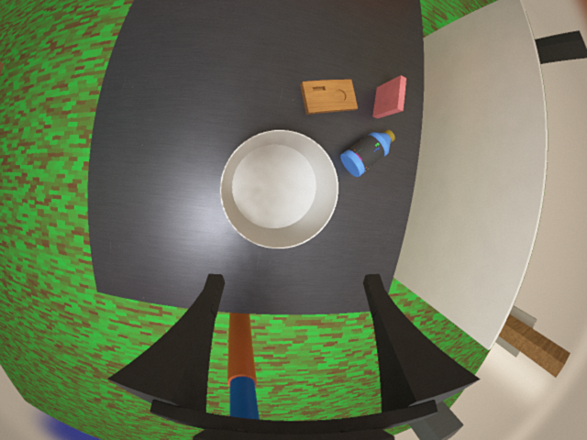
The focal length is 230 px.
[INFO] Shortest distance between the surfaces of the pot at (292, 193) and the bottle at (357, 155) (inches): 2.2
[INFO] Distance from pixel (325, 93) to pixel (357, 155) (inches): 6.0
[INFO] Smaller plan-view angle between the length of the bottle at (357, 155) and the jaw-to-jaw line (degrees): 36
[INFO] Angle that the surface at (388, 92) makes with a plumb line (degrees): 0
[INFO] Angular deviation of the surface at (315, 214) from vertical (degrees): 12
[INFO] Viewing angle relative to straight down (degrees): 17
